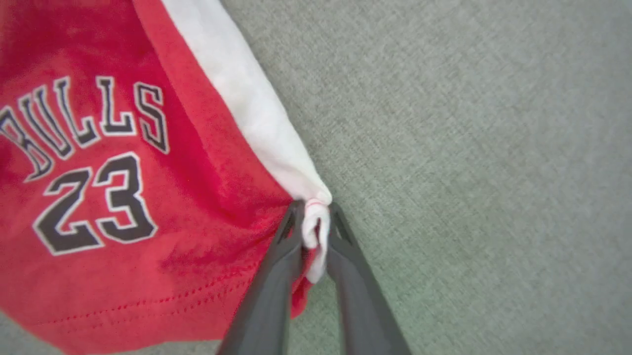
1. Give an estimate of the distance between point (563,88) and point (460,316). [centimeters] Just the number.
12.9
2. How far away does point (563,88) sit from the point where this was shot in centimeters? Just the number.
12.1
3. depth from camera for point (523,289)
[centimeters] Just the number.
11.5
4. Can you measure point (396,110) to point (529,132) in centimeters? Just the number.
7.2
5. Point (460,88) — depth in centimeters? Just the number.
11.2
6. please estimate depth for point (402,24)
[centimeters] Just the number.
10.9
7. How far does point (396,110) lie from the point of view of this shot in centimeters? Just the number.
10.7
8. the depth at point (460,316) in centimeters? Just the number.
11.0
